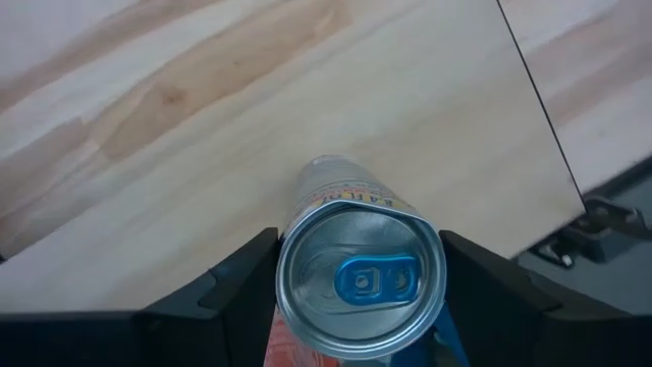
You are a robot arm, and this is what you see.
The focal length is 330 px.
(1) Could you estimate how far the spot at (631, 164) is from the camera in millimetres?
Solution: 299 millimeters
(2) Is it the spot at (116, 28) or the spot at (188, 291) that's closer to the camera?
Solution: the spot at (188, 291)
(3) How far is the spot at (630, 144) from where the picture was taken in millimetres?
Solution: 295 millimeters
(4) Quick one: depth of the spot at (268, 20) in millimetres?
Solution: 245 millimeters
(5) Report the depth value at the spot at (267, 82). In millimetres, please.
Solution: 253 millimeters
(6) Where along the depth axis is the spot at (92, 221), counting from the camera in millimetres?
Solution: 215 millimeters
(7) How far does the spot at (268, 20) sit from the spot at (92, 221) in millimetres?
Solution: 186 millimeters
